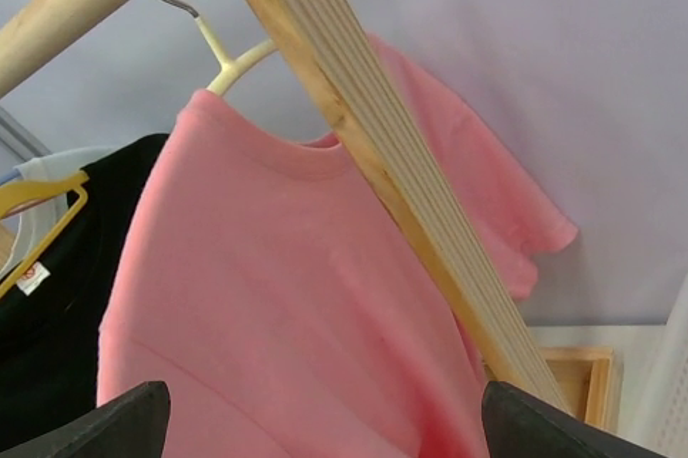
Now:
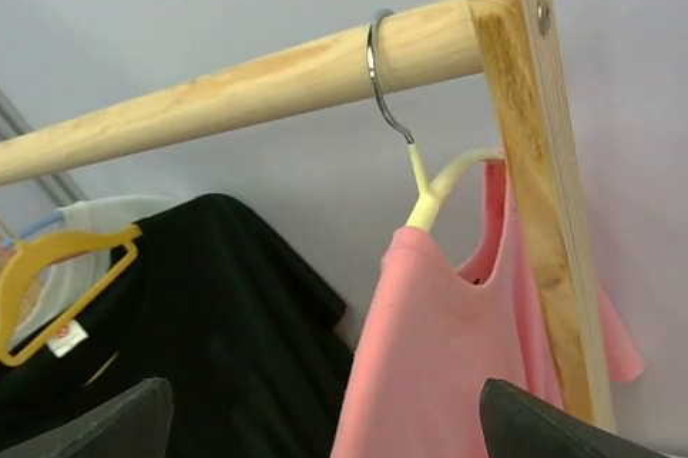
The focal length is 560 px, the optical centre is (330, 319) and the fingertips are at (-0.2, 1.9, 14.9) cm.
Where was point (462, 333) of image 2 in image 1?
[287, 187]
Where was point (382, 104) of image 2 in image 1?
out of view
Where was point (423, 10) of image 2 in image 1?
out of view
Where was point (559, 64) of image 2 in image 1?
out of view
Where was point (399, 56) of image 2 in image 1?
out of view
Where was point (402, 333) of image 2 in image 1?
[186, 175]
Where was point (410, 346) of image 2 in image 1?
[201, 188]
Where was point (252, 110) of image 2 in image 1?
[71, 16]
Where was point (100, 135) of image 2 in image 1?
out of view
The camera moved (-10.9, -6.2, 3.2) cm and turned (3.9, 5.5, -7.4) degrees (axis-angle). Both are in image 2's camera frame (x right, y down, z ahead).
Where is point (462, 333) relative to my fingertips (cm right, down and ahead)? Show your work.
Same point in image 1: (287, 187)
Lens distortion: small
With the camera's turn undone = (287, 187) rotated by (-3.9, -5.5, 7.4) degrees = (248, 218)
Disparity in x = 248 - 462 = -214 px
Pixels from centre = 248 - 330 = -82 px
Depth = (focal length · move right - pixels from centre · move ahead) / disparity = (560 · (-10.9) - (-82) · 3.2) / (-214) = (-6104 - (-262.4)) / (-214) = -5841.6 / (-214) = 27.3 cm
Right of the camera = (x - centre x) · depth / focal length = (462 - 330) · 27.3 / 560 = 6.4 cm
Down from the camera = (y - centre y) · depth / focal length = (333 - 319) · 27.3 / 560 = 0.7 cm
From the fingertips = (right, down, depth) - fingertips = (6.4, 0.7, 27.3) - (-0.2, 1.9, 14.9) = (6.6, -1.2, 12.4) cm
Would closing now pinch that exact spot? no
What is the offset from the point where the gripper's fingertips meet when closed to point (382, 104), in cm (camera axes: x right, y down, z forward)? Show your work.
Same point in image 1: out of view, so can't triangulate
Estimated depth ≈ 21.8 cm
Right of the camera = (x - centre x) · depth / focal length = (382 - 330) · 21.8 / 560 = 2.0 cm
Down from the camera = (y - centre y) · depth / focal length = (104 - 319) · 21.8 / 560 = -8.4 cm
From the fingertips = (right, down, depth) - fingertips = (2.0, -8.4, 21.8) - (-0.2, 1.9, 14.9) = (2.2, -10.3, 6.9) cm
Would closing now pinch that exact spot? no
